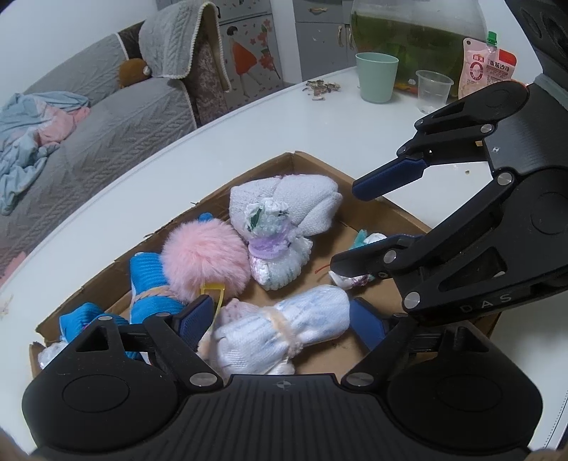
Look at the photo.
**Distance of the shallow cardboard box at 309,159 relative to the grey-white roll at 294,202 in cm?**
Around 6.0 cm, point to point.

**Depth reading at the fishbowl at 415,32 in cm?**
Somewhere near 31.2 cm.

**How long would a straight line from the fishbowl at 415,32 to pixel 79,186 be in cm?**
About 113.4 cm apart.

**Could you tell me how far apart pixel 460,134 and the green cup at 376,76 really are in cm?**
~33.3 cm

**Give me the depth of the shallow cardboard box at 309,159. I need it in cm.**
Approximately 22.7 cm.

